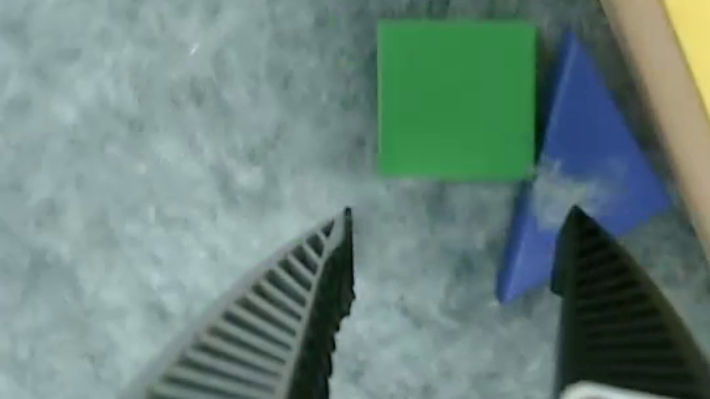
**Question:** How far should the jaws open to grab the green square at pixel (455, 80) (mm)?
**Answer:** 35mm.

